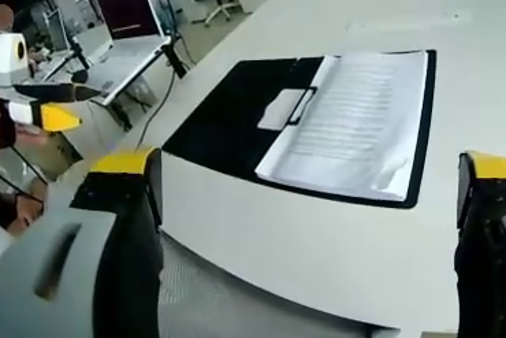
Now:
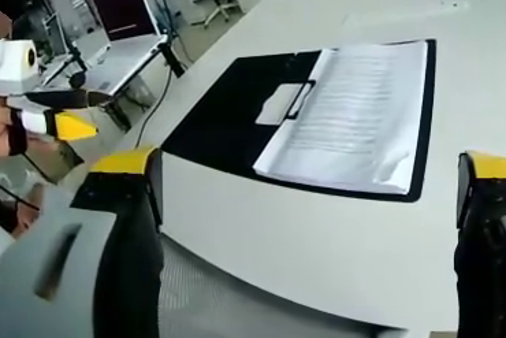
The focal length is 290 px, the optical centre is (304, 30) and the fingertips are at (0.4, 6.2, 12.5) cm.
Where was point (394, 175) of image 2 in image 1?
[391, 183]
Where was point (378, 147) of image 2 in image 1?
[377, 154]
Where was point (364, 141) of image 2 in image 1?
[364, 149]
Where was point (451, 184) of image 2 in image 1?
[451, 185]
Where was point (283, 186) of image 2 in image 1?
[285, 190]
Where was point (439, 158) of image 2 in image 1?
[436, 166]
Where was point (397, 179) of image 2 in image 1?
[394, 187]
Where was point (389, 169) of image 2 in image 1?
[387, 176]
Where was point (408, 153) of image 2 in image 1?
[406, 162]
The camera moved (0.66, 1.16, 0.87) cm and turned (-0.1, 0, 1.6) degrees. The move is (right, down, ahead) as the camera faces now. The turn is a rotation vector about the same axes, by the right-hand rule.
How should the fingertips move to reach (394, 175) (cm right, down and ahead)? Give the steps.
Match in image 1: (391, 183)
Lens distortion: too large to triangulate
Depth by eye ≈ 28.4 cm
Right of the camera ≈ 10.0 cm
Down from the camera ≈ 16.2 cm
From the fingertips = (right, down, depth) − fingertips = (10.0, 16.2, 28.4) − (0.4, 6.2, 12.5) = (9.6, 10.0, 15.9) cm
Between the fingers? no
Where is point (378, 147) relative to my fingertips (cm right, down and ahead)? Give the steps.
Match in image 1: (377, 154)
Lens distortion: too large to triangulate
Depth by eye ≈ 33.3 cm
Right of the camera ≈ 9.2 cm
Down from the camera ≈ 14.5 cm
From the fingertips = (right, down, depth) − fingertips = (9.2, 14.5, 33.3) − (0.4, 6.2, 12.5) = (8.8, 8.3, 20.8) cm
Between the fingers? no
